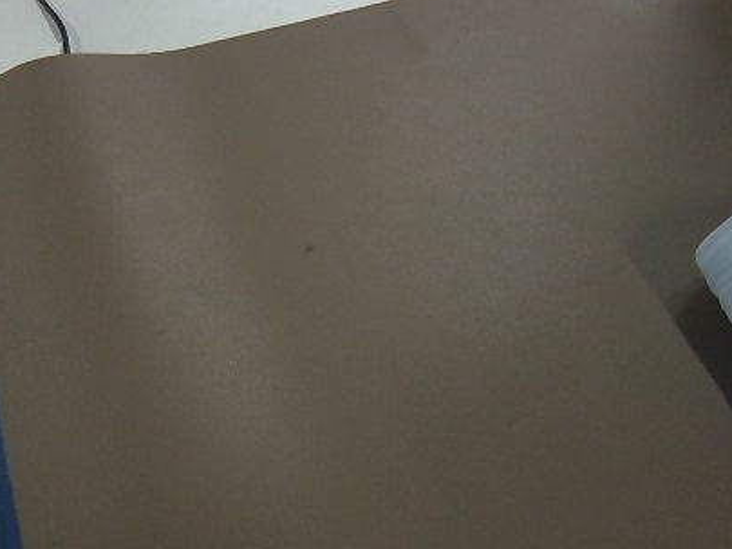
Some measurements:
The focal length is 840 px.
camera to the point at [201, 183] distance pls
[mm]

328

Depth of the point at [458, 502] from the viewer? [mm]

264

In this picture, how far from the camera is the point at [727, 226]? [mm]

296

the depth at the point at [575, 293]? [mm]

307

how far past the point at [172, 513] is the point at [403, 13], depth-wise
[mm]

123

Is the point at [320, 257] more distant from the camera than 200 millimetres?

yes

